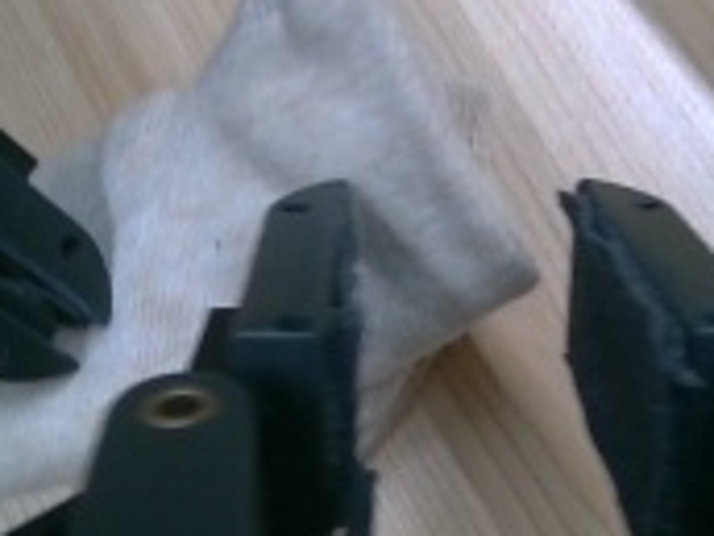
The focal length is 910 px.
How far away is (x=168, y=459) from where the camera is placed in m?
0.061

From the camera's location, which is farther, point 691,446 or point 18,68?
point 18,68

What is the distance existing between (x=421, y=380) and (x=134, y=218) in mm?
52

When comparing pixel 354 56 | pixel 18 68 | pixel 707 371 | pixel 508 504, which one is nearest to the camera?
pixel 707 371

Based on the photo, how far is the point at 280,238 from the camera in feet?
0.263

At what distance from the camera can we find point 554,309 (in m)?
0.134

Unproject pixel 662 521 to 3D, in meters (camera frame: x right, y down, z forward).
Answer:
(0.025, 0.020, 0.073)

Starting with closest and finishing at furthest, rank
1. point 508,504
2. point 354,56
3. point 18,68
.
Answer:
1. point 354,56
2. point 508,504
3. point 18,68

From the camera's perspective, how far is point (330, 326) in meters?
0.069

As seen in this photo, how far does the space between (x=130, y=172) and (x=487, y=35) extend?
70 mm

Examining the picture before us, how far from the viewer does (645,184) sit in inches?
5.34

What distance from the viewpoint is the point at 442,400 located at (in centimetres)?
13.4

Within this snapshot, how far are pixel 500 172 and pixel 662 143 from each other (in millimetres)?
25

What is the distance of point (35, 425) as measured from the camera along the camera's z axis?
0.344ft

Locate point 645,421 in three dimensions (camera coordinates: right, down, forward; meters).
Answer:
(0.024, 0.012, 0.074)

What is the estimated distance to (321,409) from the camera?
69 millimetres

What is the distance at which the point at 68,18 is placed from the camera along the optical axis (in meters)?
0.165

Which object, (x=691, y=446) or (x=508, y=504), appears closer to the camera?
(x=691, y=446)

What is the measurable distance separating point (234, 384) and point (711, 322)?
0.036 m

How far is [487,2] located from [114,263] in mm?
80

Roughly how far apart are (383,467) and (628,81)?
0.232 feet

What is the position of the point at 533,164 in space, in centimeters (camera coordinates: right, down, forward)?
(2.8, -1.6, 14.0)
